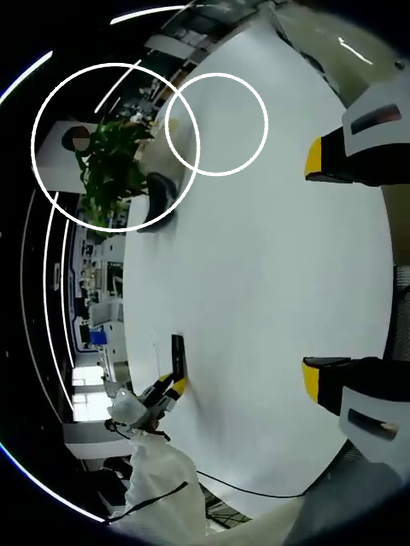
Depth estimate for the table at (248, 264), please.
260 mm
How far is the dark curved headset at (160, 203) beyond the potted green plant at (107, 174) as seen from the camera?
123 mm
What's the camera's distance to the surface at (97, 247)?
2734 mm
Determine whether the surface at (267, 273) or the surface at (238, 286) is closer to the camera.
the surface at (267, 273)
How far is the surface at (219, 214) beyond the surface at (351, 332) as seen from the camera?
170 mm
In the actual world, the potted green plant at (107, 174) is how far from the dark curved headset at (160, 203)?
178 mm
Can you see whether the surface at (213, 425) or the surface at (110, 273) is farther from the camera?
the surface at (110, 273)
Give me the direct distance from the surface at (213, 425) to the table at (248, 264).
376 mm
